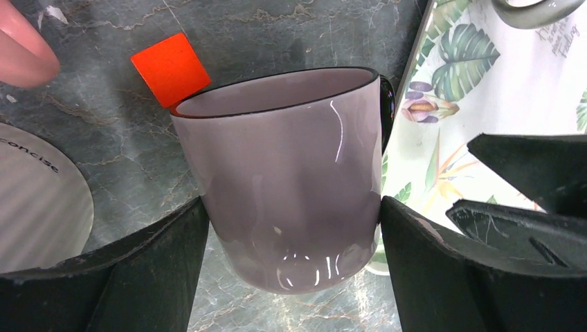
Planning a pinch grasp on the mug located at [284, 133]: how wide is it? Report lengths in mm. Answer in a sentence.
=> The mug located at [284, 133] is approximately 77 mm in width.
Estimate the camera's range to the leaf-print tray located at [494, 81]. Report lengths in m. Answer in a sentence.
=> Relative to the camera, the leaf-print tray located at [494, 81] sits at a depth of 0.246 m.
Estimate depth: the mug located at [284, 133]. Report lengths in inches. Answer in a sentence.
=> From the viewpoint of this photo, the mug located at [284, 133] is 3.9 in away.
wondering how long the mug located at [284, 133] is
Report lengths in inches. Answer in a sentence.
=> Lengthwise, the mug located at [284, 133] comes in at around 4.4 in.
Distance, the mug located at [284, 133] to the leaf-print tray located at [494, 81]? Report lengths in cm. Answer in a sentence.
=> The leaf-print tray located at [494, 81] lies at a distance from the mug located at [284, 133] of about 23.1 cm.
